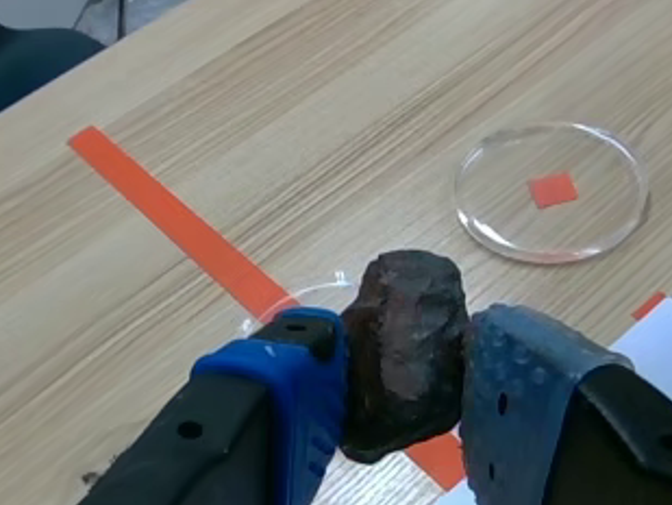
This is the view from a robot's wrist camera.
I'd like the distance from the camera to the surface at (216, 503). Tell me briefly.
I'd estimate 10 cm.
I'd like the distance from the camera to the surface at (83, 362). Tell me briefly.
I'd estimate 38 cm.
I'd like the distance from the camera to the surface at (179, 199). Tell me briefly.
I'd estimate 44 cm.
I'd like the distance from the camera to the surface at (231, 253). Tell me briefly.
I'd estimate 41 cm.
I'd like the distance from the camera to the surface at (396, 175). Tell me briefly.
I'd estimate 43 cm.
I'd like the distance from the camera to the surface at (531, 227). Tell me briefly.
I'd estimate 39 cm.
